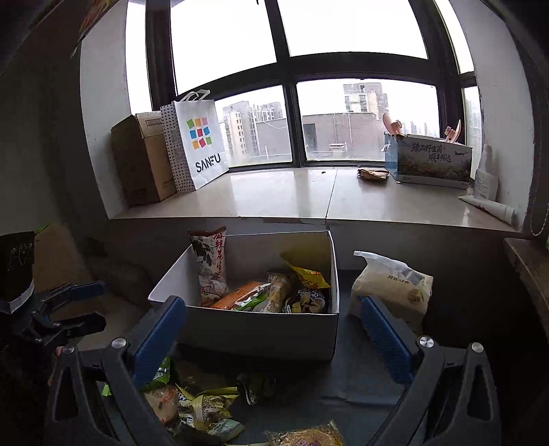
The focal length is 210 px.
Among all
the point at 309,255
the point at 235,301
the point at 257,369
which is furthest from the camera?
the point at 309,255

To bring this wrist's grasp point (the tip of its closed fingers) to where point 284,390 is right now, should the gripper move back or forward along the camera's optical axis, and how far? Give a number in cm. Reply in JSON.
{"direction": "forward", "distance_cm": 12.1}

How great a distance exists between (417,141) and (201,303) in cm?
75.3

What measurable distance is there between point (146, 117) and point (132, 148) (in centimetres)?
13.8

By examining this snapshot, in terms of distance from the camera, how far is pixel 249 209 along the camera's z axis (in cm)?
53.7

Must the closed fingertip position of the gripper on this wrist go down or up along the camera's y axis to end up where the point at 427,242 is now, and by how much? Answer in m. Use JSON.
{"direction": "up", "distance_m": 0.025}

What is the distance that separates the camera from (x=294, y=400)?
23.2cm

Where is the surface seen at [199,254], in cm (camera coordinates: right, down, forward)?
(-14.1, 3.3, 40.6)

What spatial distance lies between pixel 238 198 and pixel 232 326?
44.2 centimetres

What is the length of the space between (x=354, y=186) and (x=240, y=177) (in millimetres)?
518

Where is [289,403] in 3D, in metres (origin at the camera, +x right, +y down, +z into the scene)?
(0.026, 0.234, 0.230)

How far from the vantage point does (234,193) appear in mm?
683

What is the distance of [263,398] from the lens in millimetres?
228

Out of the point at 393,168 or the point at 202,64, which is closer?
the point at 393,168

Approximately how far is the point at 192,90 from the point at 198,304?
1.10 meters

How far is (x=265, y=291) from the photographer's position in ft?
1.22

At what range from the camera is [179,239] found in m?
0.62

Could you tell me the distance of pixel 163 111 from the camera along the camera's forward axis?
0.67 meters

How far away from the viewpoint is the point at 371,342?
0.29 metres

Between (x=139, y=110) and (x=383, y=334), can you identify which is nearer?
(x=383, y=334)

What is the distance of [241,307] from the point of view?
34.9 cm

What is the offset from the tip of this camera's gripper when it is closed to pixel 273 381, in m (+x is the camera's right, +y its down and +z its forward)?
(0.003, 0.173, 0.127)

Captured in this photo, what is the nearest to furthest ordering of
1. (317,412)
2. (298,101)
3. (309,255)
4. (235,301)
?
(317,412) < (235,301) < (309,255) < (298,101)

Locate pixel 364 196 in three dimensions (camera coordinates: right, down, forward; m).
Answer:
(0.249, -0.110, 0.517)

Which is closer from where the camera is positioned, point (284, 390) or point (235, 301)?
point (284, 390)

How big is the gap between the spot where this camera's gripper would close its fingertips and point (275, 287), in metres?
0.25

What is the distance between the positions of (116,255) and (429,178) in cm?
140.4
